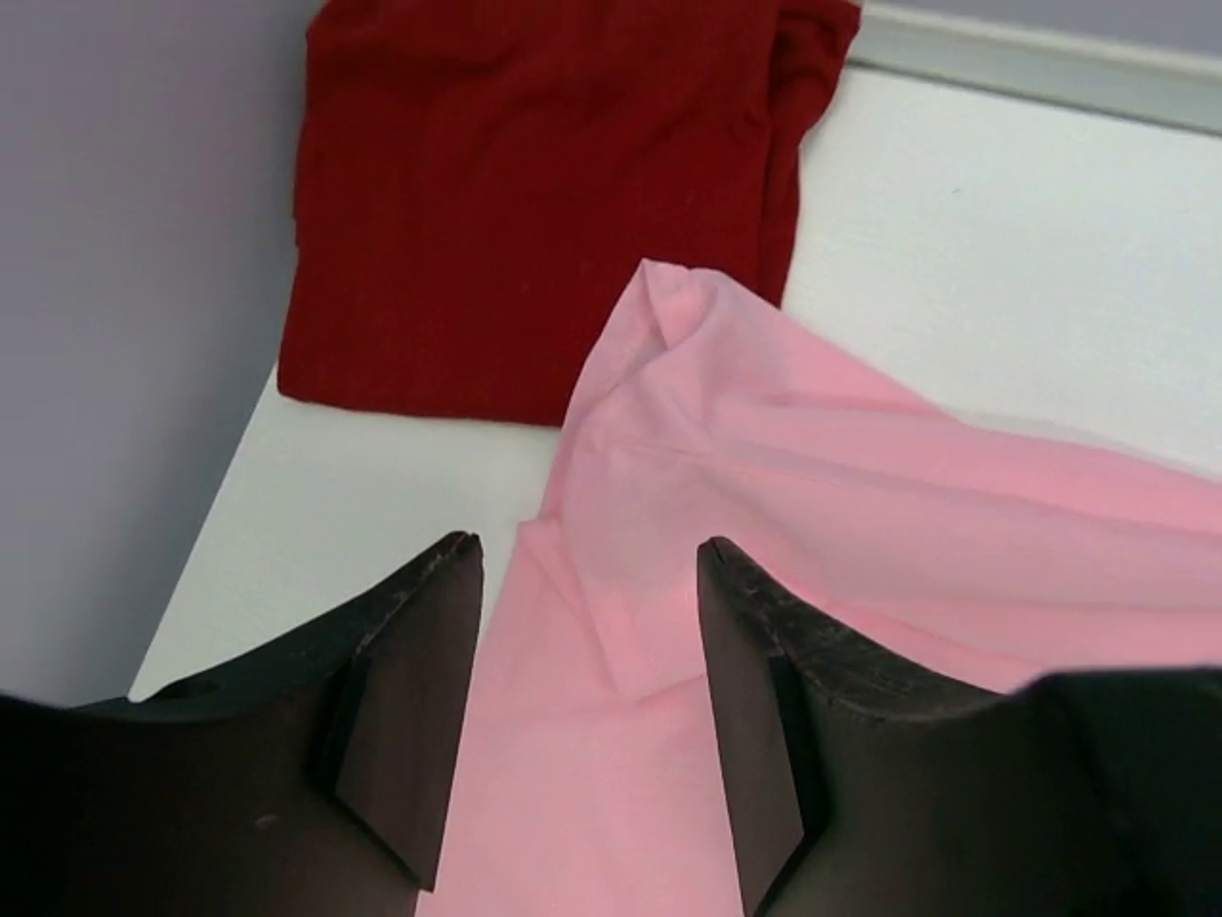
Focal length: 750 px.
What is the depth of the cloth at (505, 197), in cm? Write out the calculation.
Actual size: about 24.9 cm
Opposite edges: (296, 182), (795, 220)
Size in pixels = sqrt((795 - 296)^2 + (220 - 182)^2) = 500 px
Distance = focal length * actual size / size in pixels = 750 * 24.9 / 500 = 37.4 cm
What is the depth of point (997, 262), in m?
0.323
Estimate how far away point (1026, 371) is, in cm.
31.1
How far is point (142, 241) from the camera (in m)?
0.341
